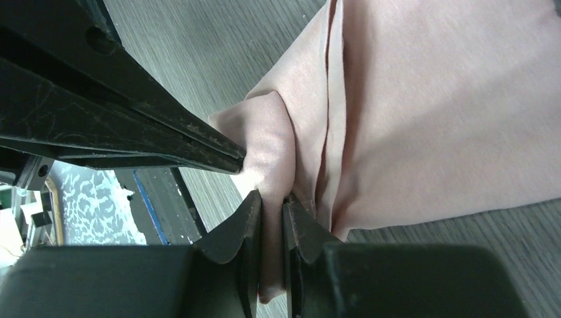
Q1. What's the camera's distance to the point at x=298, y=91, in mm? A rough figure will do. Number only.
A1. 130

Q2. Would you say the point at x=451, y=302 lies more than 20 millimeters from where the camera is?
A2. Yep

Q3. Estimate the depth separation of the point at x=256, y=165 relative to the point at x=489, y=242. In mm, please. A rough figure will do. Number only.
A3. 32

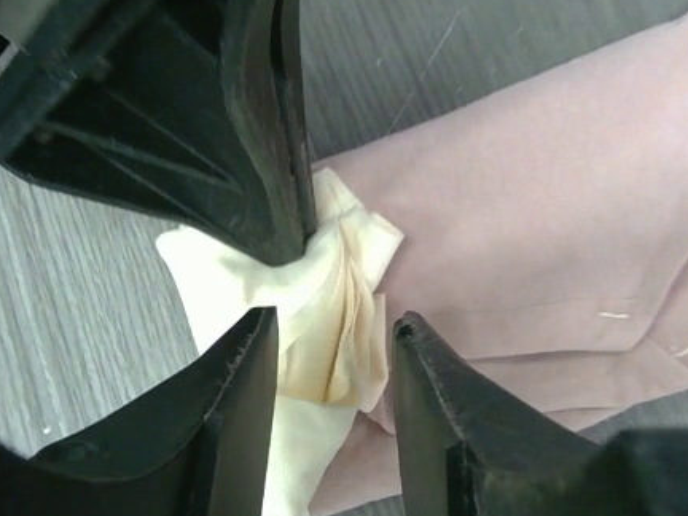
Q4. What's the camera's distance to the point at x=198, y=78, in mm? A rough figure will do. Number only.
A4. 135

Q5. Would you say the point at x=504, y=199 lies more than 100 millimeters from where the camera is?
A5. Yep

Q6. Estimate the depth separation of the point at x=381, y=93 relative to the point at x=674, y=384. In mm, please. A rough figure will do. Number only.
A6. 33

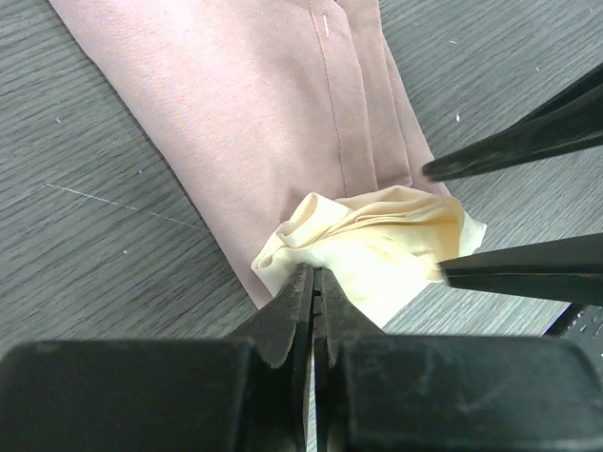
Q7. What's the camera's distance to the point at x=383, y=145, in mm? A rough figure will do. Number only.
A7. 160

Q8. Would you say the point at x=43, y=291 lies more than 200 millimeters from where the camera is?
A8. Nope

Q9. Estimate the depth separation of the point at x=556, y=27 relative to the point at x=347, y=106. In mm, please. A rough figure will do. Number only.
A9. 53

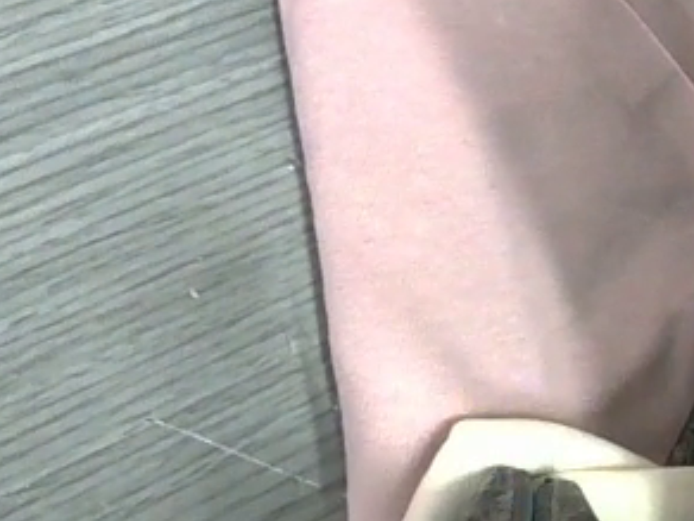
Q10. What's the camera's distance to the point at x=685, y=255, in mm? A rough figure will do. Number only.
A10. 160

Q11. Would you say the point at x=341, y=208 lies more than 70 millimeters from where the camera is?
A11. Yep

